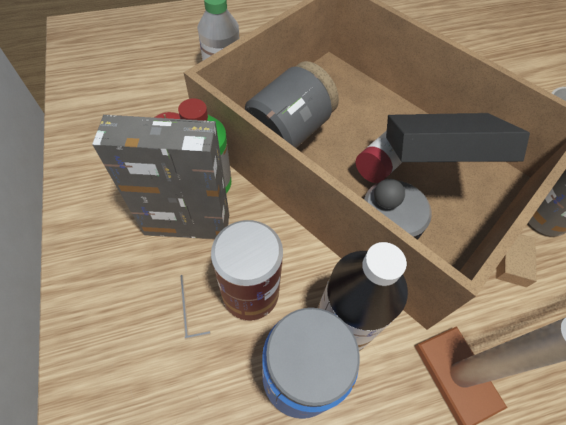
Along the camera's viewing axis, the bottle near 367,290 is 12.1 inches out.
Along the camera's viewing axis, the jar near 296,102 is 17.7 inches out.
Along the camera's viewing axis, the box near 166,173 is 14.8 inches out.
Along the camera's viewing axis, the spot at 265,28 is 20.6 inches out.
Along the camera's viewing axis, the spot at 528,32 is 29.2 inches out.
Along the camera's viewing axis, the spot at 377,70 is 25.0 inches out.
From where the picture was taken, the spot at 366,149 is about 19.5 inches away.
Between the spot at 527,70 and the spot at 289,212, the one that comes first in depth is the spot at 289,212.
